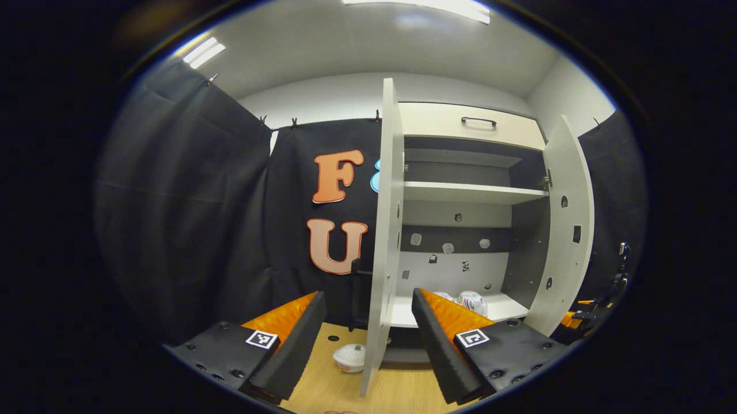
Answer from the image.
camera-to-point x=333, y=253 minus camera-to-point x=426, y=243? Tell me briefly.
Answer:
Roughly 17.6 centimetres farther from the camera.
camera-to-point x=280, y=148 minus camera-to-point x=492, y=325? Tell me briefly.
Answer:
Roughly 96.7 centimetres farther from the camera.
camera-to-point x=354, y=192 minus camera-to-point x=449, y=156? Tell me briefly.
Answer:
Roughly 29.5 centimetres farther from the camera.
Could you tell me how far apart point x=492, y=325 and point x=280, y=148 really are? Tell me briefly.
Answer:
About 127.0 centimetres apart.
